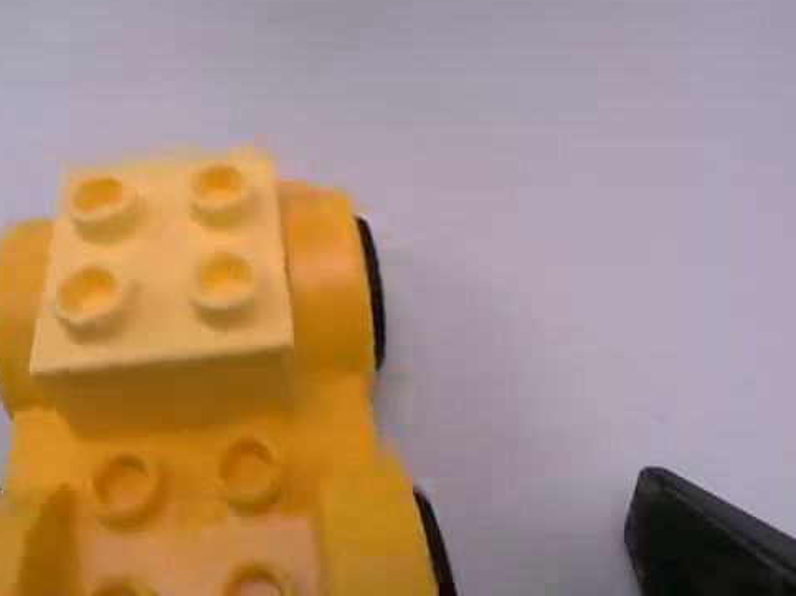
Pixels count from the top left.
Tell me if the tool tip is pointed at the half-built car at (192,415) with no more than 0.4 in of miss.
no

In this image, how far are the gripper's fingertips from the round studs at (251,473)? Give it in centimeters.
1.4 cm

